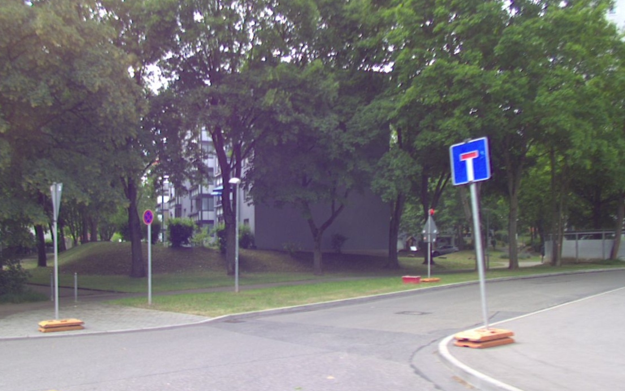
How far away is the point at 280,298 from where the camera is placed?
58.7ft

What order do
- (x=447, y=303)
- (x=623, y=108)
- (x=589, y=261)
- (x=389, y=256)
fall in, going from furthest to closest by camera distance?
(x=389, y=256), (x=589, y=261), (x=623, y=108), (x=447, y=303)

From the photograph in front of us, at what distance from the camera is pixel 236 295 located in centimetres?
1906

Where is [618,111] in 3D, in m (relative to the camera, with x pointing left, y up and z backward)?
(-16.82, 4.38, -35.30)

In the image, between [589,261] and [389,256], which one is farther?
[389,256]

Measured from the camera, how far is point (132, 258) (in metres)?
32.8

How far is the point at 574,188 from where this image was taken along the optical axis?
46854 mm

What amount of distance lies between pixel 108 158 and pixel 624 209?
34.6 meters

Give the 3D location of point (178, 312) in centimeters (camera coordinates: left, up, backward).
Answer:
(335, -284, -1367)

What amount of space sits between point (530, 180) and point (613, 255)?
9438 millimetres

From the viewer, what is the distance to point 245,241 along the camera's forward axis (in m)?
43.0

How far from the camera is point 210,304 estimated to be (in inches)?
609

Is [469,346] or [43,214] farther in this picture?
[43,214]

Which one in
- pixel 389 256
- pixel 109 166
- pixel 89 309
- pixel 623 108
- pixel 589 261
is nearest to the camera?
pixel 89 309

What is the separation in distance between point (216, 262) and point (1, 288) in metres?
21.4

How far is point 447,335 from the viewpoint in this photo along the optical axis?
10424mm

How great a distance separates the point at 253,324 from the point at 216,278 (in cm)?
1927

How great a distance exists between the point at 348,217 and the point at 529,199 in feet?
50.5

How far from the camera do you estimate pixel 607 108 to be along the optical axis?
3539 centimetres

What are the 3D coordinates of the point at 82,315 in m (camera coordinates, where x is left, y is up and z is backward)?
(5.74, -2.89, -13.28)

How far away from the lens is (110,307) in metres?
14.7

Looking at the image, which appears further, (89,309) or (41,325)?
(89,309)

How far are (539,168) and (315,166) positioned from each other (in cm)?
2755
